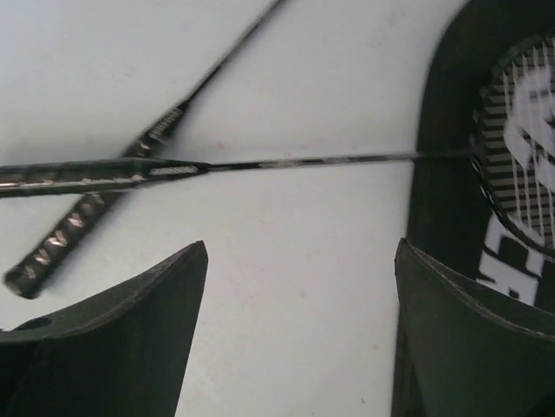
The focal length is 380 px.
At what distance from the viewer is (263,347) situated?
31.7cm

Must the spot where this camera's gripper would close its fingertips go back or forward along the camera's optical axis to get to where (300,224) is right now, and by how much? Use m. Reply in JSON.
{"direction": "forward", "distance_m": 0.170}

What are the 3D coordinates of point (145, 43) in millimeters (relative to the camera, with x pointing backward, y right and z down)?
(-337, -116, -146)

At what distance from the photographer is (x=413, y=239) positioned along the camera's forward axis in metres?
0.309

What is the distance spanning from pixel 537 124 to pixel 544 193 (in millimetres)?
59

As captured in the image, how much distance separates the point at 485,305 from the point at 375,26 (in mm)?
305

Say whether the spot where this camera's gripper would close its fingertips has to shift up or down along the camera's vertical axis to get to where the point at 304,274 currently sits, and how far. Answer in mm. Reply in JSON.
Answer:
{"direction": "down", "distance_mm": 39}

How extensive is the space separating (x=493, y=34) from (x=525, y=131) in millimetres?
85

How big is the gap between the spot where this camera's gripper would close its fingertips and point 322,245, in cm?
17.2

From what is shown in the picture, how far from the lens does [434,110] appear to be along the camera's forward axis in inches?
11.81

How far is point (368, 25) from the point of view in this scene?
0.325 metres

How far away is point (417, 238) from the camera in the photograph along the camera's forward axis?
0.308m

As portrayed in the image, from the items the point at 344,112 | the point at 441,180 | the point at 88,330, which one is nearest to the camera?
the point at 88,330

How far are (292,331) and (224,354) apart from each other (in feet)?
0.200

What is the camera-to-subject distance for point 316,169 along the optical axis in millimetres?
321

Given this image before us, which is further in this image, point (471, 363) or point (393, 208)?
point (393, 208)

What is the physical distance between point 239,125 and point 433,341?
10.26 inches

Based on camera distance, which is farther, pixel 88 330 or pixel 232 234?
pixel 232 234

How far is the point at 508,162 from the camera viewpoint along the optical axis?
29.2cm

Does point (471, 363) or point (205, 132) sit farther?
point (205, 132)

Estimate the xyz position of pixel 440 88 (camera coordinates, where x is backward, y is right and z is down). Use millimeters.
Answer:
(-298, 135, -99)

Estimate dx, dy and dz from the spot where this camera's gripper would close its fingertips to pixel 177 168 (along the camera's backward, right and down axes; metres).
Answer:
(-0.141, -0.084, -0.047)

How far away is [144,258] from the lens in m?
0.327

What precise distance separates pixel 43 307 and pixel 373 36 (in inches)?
14.57

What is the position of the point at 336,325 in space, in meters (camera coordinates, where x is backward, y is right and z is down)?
(-0.314, 0.050, 0.099)

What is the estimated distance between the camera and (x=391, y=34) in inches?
12.72

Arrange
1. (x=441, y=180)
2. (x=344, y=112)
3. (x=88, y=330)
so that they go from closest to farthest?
(x=88, y=330), (x=441, y=180), (x=344, y=112)
